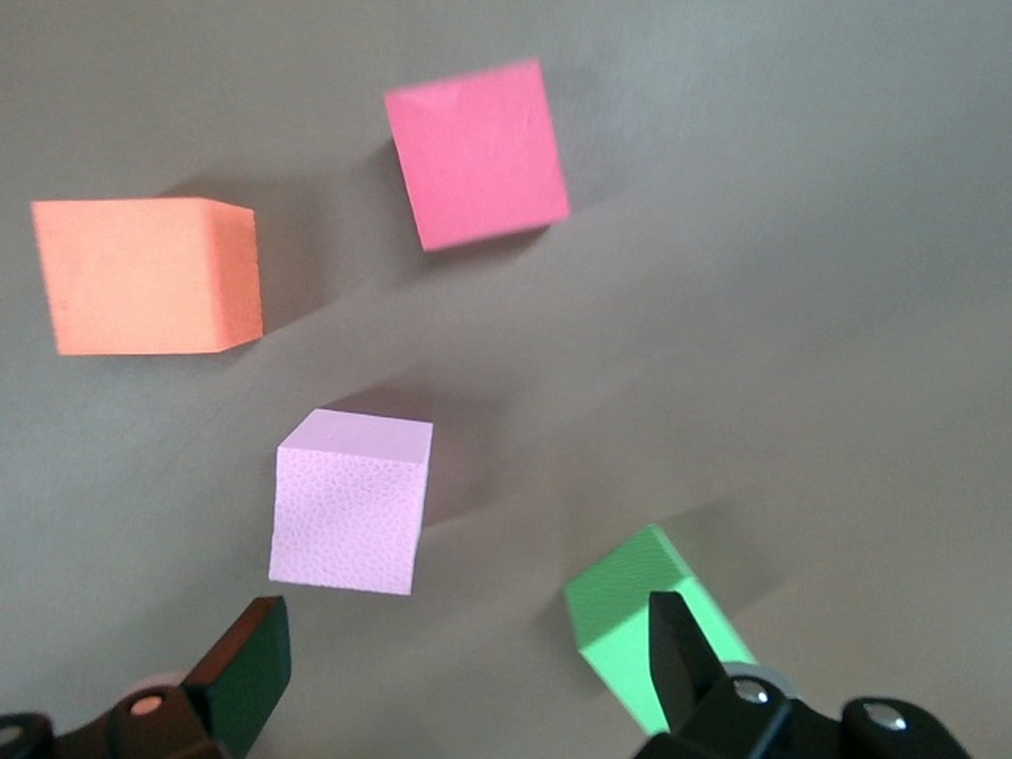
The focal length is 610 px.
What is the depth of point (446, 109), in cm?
23.0
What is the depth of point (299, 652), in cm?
33.4
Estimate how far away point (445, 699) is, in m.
0.344
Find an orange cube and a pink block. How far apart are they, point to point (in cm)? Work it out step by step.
Orange cube: at (149, 275), depth: about 23.5 cm
Pink block: at (472, 135), depth: about 23.2 cm
Offset in the image plane: about 13.6 cm
Depth offset = 23.5 - 23.2 = 0.3 cm
Total distance = sqrt(offset in the image plane^2 + depth offset^2) = sqrt(13.6^2 + 0.3^2) = 13.6 cm
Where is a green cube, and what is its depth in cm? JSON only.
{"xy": [609, 596], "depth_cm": 29.9}
